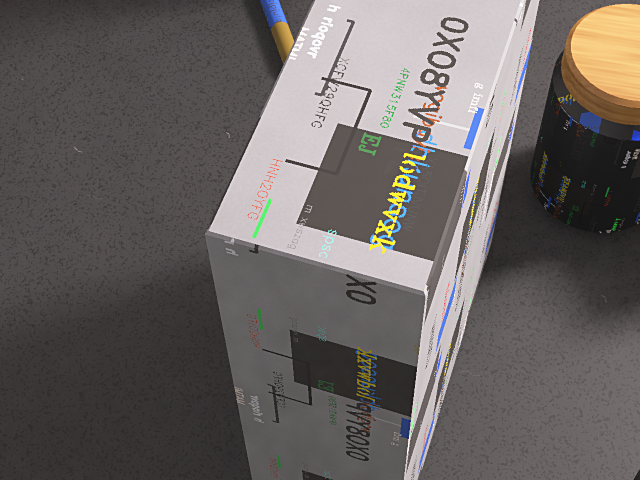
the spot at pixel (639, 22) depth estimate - 48.0 cm
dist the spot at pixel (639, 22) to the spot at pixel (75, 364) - 28.4 cm
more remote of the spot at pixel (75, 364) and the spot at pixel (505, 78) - The spot at pixel (75, 364)
